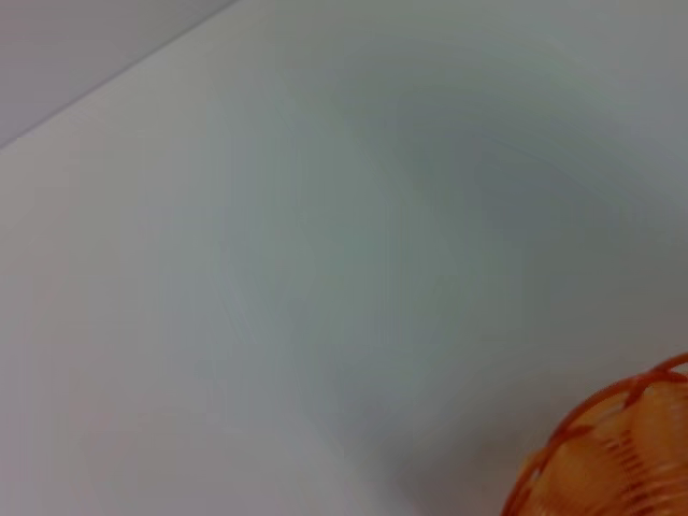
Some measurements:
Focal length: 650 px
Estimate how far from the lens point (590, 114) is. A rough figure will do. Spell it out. twenty-eight centimetres
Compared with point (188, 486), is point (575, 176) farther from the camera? yes
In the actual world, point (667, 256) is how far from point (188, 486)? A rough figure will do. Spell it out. nineteen centimetres
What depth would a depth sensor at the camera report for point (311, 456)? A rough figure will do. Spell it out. twenty-two centimetres
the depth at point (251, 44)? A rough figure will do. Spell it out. twenty-nine centimetres
